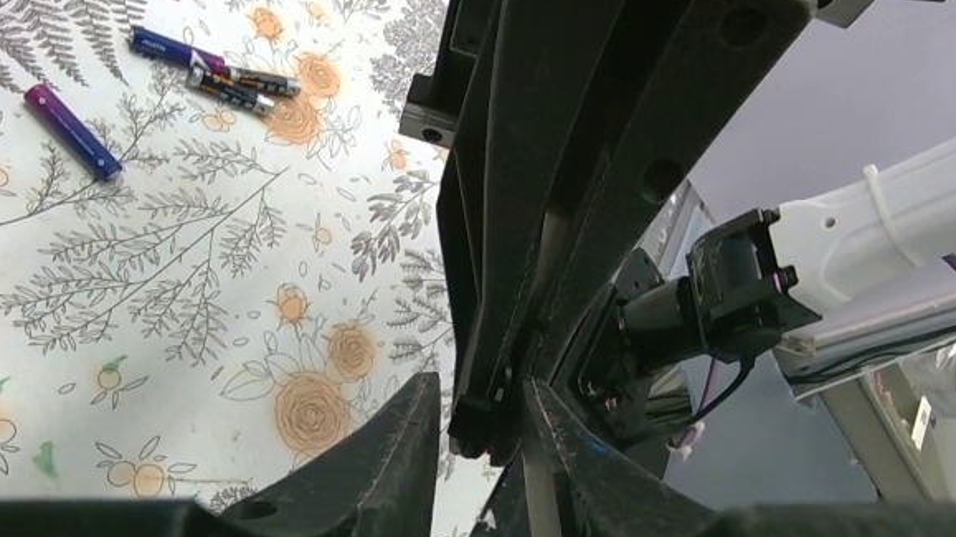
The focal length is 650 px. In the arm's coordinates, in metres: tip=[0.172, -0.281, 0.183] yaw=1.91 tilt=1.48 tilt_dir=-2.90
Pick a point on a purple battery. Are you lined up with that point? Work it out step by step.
Purple battery: at (45, 106)
Where the gripper would land, going straight down: (479, 390)
Offset right in the picture ≈ -0.100 m
Offset up in the picture ≈ 0.141 m
Picture right, in the arm's axes = (cos(yaw), sin(yaw)) = (cos(1.91), sin(1.91)) = (-0.333, 0.943)
Picture up, in the arm's axes = (-sin(yaw), cos(yaw)) = (-0.943, -0.333)
Move = offset right × picture right + offset up × picture up = -0.100 × (-0.333, 0.943) + 0.141 × (-0.943, -0.333) = (-0.100, -0.141) m
Target = tip + move = (0.172, -0.281) + (-0.100, -0.141) = (0.072, -0.422) m
Distance to move = √((-0.100)² + (-0.141)²) = 0.173 m
Lined up (within 0.02 m)? 0.173 ≥ 0.02, so no
